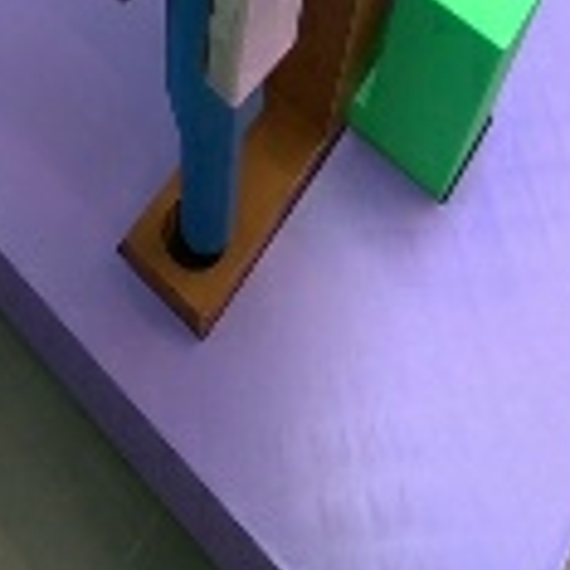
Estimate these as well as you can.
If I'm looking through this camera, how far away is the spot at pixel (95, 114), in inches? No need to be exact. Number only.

9

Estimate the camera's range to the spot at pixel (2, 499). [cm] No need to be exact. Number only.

25

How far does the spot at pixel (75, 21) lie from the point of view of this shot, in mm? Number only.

252

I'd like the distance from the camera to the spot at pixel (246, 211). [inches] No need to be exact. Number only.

9

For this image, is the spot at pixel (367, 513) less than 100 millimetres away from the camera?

no

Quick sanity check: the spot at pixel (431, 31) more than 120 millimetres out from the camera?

yes

